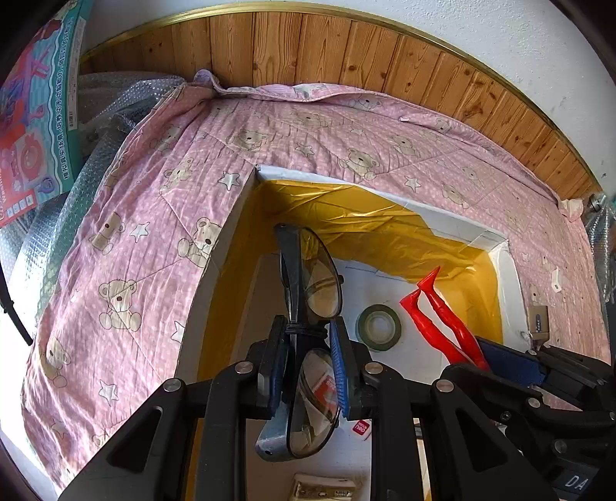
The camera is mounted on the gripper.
Tell me how far it is between the spot at (343, 375) and the spot at (426, 324). I need it in mm. Just the number.
54
Which is nearer in depth, the spot at (424, 347) or the spot at (343, 375)?
spot at (343, 375)
the depth at the spot at (221, 313) (mm)? Just the number.
147
Need depth of the spot at (328, 123) from the camera. I need it in mm. Just the number.
367
Given 90 mm, is the spot at (374, 241) nearer the camera than that?
no
how far between the spot at (439, 263) and the spot at (221, 313)
I need it in mm. Just the number.
204
